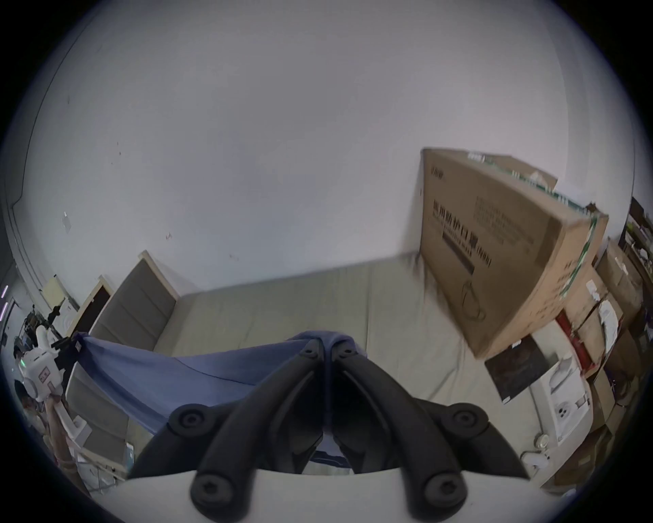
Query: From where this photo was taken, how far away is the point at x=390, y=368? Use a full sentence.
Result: The distance from the camera to the point at x=390, y=368 is 52.4 cm.
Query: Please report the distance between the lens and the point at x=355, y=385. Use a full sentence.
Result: The estimated depth of the point at x=355, y=385 from the camera is 6.8 cm.
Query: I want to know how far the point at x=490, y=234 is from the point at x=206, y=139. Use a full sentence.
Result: The vector from the point at x=490, y=234 to the point at x=206, y=139 has a length of 98.9 cm.
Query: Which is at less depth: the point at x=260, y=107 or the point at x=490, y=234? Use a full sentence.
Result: Checking the point at x=260, y=107 against the point at x=490, y=234, the one with less depth is the point at x=490, y=234.
